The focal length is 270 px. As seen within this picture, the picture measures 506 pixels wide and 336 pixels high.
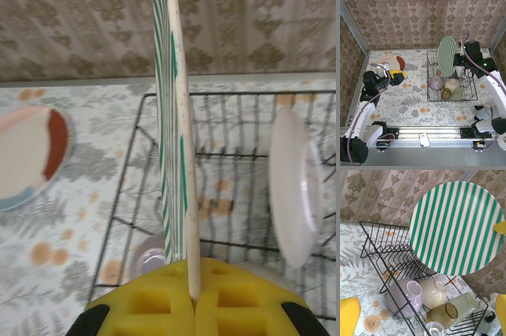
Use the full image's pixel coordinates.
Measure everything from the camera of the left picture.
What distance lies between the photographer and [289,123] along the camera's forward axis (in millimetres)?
292

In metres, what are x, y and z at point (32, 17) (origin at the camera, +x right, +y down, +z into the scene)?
(-0.270, -0.301, 0.566)

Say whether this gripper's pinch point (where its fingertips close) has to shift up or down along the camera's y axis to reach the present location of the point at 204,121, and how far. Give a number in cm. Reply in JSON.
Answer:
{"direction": "up", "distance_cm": 12.4}

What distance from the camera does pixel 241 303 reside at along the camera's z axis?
0.071 metres

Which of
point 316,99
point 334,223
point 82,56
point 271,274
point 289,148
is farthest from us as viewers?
point 82,56

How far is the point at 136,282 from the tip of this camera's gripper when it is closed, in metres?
0.026

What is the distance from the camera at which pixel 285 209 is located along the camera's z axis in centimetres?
26.5

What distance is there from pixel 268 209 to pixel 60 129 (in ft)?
1.486

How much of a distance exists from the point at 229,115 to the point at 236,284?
477 mm

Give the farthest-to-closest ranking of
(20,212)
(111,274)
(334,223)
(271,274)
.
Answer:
(20,212)
(111,274)
(334,223)
(271,274)

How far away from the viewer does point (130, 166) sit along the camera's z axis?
20.79 inches

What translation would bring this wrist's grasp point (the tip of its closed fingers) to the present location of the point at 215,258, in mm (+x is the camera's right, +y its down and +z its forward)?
(64, 102, 321)

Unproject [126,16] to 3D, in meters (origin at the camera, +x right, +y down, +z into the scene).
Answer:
(-0.076, -0.282, 0.513)

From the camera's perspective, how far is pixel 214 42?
0.520m

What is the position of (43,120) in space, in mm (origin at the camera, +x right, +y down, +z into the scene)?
(-279, -107, 639)

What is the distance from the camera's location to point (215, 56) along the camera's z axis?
0.551m

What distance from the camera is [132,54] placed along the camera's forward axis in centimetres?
59.6

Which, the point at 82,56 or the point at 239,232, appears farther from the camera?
the point at 82,56

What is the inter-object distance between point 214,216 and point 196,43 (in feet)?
1.104

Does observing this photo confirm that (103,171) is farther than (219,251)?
Yes

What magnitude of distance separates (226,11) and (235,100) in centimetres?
15.7

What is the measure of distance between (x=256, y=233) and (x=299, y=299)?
372 millimetres

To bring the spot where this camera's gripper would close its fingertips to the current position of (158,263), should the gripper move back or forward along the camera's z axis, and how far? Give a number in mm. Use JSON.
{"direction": "forward", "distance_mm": 251}

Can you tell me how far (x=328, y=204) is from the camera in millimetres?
399

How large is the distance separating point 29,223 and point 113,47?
1.290 ft

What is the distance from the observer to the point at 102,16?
0.524 metres

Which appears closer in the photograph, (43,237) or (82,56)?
(43,237)
